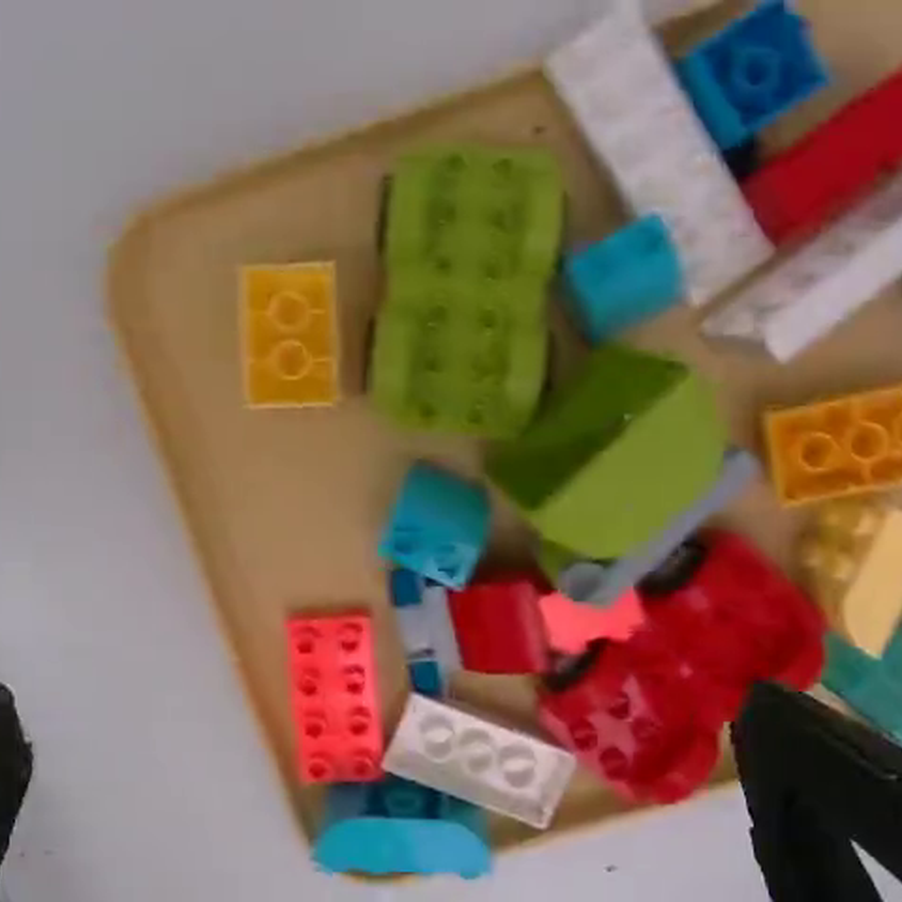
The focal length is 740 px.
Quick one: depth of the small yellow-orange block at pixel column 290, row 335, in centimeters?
24.7 centimeters
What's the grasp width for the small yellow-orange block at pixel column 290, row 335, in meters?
0.032 meters
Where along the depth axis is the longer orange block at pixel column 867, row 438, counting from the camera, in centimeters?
24.1 centimeters
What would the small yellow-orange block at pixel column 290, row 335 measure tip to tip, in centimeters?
4.8 centimeters
